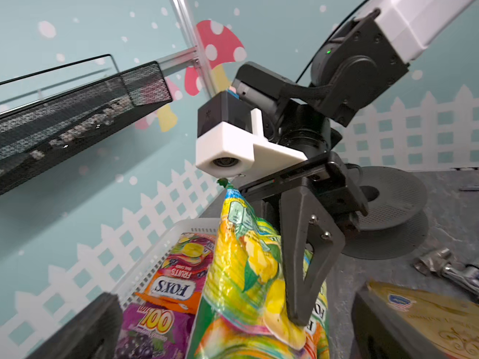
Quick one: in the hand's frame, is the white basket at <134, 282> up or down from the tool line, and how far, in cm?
It's 29.2 centimetres down in the gripper's frame.
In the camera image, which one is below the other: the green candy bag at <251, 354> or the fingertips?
In the camera image, the green candy bag at <251, 354> is below the fingertips.
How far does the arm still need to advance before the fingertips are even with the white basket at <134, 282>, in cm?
It's 25.6 centimetres.
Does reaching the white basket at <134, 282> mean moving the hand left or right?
Left for the white basket at <134, 282>.
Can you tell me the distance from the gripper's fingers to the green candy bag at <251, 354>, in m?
0.039 metres, roughly.
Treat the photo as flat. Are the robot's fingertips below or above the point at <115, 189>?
In the photo, the robot's fingertips are below the point at <115, 189>.
